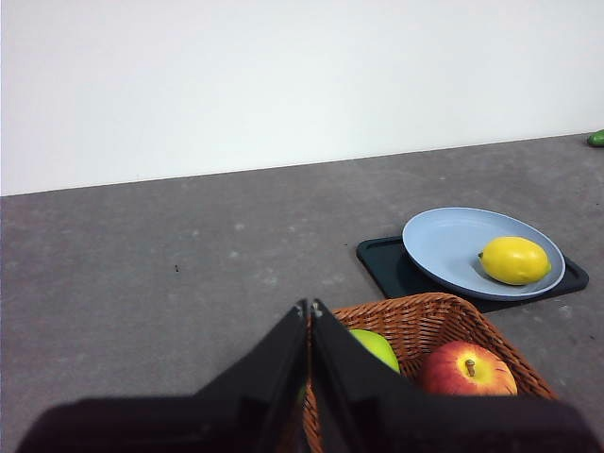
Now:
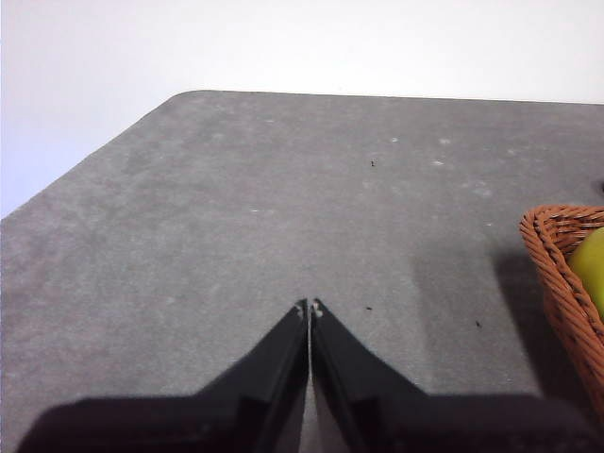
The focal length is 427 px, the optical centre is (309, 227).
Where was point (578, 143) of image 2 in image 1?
[341, 208]
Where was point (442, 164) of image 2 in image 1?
[237, 255]
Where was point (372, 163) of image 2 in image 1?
[176, 268]
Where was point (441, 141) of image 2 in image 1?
[236, 226]
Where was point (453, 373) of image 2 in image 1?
out of view
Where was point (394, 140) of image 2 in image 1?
[195, 233]
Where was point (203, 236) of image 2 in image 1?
[13, 408]
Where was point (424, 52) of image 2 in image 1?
[209, 136]
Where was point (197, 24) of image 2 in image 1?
out of view
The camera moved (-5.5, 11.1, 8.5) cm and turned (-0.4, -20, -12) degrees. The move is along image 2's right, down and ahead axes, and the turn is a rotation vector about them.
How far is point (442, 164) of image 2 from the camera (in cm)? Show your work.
In image 1: (237, 255)
Lens distortion: small
Corrected for the turn = (237, 255) rotated by (0.4, 20, 12) degrees = (383, 252)
Disparity in y = 252 - 164 = 88 px
Pixels from centre = 252 - 227 = 25 px
Depth = (focal length × move down - pixels from centre × move ahead) / disparity = (427 × 11.1 - 25 × 8.5) / 88 = (4739.7 - 212.5) / 88 = 4527.2 / 88 = 51.4 cm
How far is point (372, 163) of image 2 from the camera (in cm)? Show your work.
In image 1: (176, 268)
Lens distortion: small
Corrected for the turn = (176, 268) rotated by (0.4, 20, 12) degrees = (323, 251)
Disparity in y = 251 - 163 = 88 px
Pixels from centre = 251 - 227 = 24 px
Depth = (focal length × move down - pixels from centre × move ahead) / disparity = (427 × 11.1 - 24 × 8.5) / 88 = (4739.7 - 204) / 88 = 4535.7 / 88 = 51.5 cm
